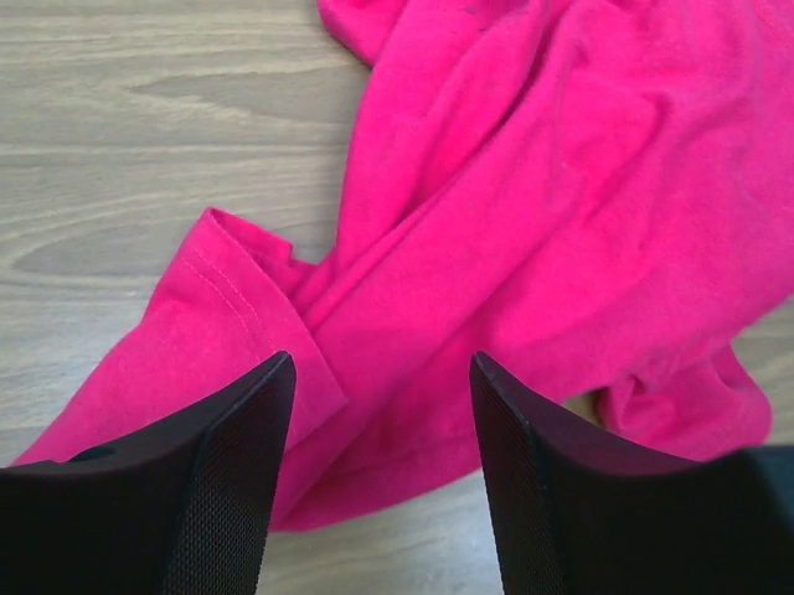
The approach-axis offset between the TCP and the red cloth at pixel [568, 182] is 10.0 cm.
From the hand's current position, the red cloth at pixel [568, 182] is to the right.
